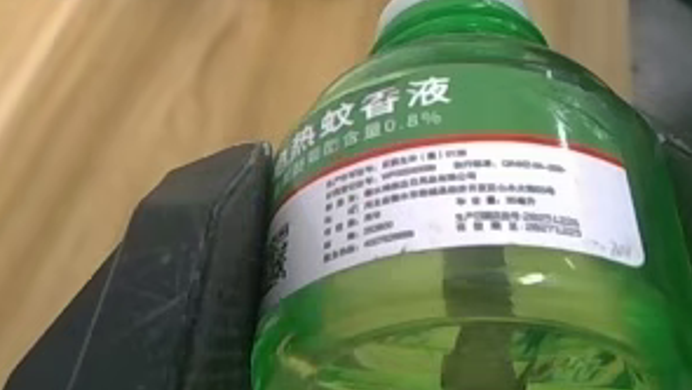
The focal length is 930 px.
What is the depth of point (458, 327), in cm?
7.2
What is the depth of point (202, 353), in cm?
6.5
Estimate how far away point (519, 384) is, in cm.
7.9
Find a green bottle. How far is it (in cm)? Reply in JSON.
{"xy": [482, 304], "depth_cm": 7.0}
